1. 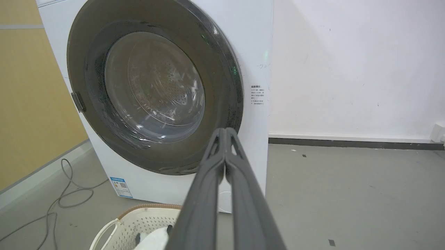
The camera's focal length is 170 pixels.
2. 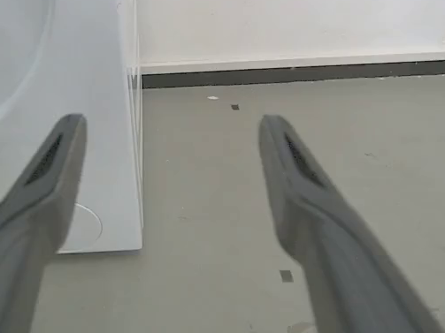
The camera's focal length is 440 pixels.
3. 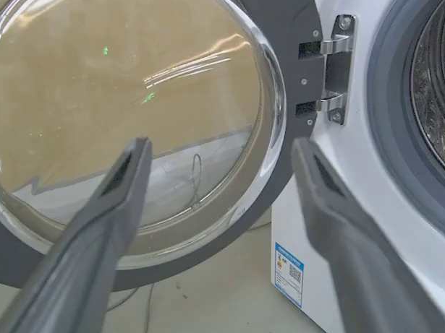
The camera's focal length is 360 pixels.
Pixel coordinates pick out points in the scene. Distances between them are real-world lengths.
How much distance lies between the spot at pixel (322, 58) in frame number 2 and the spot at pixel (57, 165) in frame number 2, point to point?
Approx. 103.5 centimeters.
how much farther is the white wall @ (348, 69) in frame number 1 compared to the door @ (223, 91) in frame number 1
Approx. 39.0 centimeters.
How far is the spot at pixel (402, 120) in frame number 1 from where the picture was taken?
Approx. 81.0 centimeters.
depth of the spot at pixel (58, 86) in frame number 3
Approx. 30.0 centimeters.
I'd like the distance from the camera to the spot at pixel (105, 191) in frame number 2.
Approx. 57.4 centimeters.
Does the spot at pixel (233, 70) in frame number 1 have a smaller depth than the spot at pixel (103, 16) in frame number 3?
Nope.
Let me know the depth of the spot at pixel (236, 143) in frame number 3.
Approx. 36.5 centimeters.
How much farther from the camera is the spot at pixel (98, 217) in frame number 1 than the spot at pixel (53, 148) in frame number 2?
56.1 centimeters.
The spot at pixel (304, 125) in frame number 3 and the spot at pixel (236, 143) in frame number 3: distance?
Approx. 11.5 centimeters.
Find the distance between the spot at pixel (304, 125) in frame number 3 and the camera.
Approx. 43.6 centimeters.
